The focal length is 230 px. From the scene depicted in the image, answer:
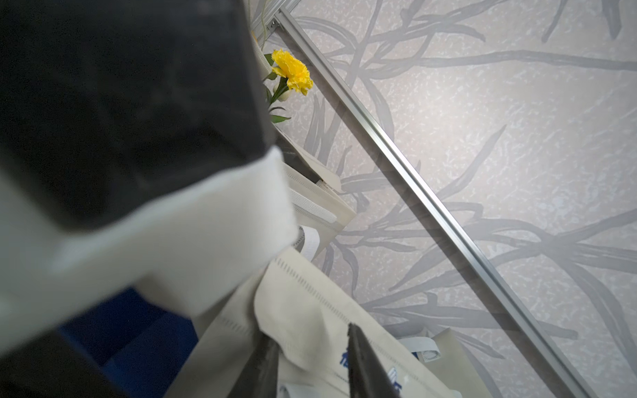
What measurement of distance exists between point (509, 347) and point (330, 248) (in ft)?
1.363

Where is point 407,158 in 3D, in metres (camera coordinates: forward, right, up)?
(0.549, 0.206, 0.086)

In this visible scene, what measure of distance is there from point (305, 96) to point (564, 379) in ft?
2.476

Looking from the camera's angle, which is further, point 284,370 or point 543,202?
point 543,202

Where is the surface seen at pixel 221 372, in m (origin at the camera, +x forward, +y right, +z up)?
(0.092, -0.039, -0.065)

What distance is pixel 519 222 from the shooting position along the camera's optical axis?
1.612ft

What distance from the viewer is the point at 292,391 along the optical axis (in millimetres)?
99

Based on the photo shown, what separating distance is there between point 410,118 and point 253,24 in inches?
17.95

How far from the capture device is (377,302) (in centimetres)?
56.3

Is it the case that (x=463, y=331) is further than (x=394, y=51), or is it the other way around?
(x=394, y=51)

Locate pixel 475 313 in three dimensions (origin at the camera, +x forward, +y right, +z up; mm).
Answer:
(510, 337, -230)

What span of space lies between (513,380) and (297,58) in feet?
2.757

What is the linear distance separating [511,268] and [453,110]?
33.5 centimetres

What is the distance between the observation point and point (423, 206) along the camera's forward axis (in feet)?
1.767

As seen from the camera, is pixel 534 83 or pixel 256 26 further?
pixel 256 26

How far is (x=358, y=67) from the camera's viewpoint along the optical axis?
0.579m

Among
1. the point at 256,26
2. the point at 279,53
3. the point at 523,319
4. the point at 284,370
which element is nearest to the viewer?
the point at 284,370

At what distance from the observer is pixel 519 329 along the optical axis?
0.489 metres

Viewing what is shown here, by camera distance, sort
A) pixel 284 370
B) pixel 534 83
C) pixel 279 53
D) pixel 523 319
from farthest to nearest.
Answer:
pixel 534 83
pixel 523 319
pixel 279 53
pixel 284 370

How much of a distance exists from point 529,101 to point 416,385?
579 mm

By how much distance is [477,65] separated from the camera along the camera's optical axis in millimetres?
513

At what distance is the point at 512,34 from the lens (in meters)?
0.496

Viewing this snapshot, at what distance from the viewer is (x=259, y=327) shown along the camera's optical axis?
9.3 cm
